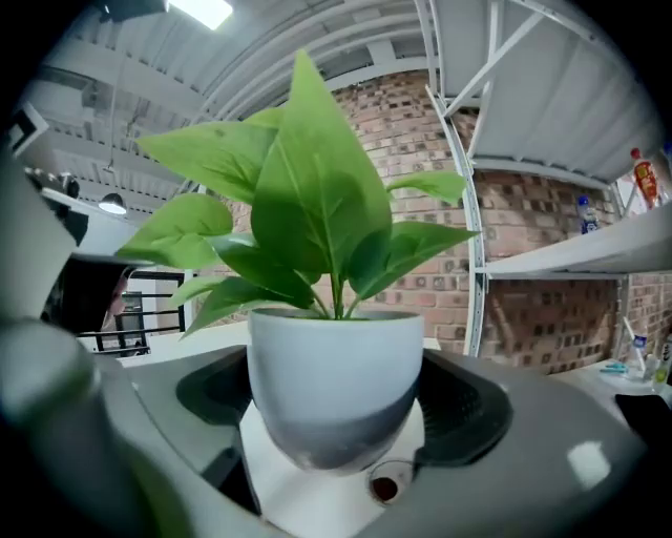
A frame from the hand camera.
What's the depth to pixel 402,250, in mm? 75mm
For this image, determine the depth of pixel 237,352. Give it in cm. 6.9cm
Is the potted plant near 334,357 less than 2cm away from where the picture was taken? no
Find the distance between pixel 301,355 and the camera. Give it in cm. 4.7cm
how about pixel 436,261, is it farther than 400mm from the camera yes
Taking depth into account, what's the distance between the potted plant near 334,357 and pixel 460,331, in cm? 63.2cm
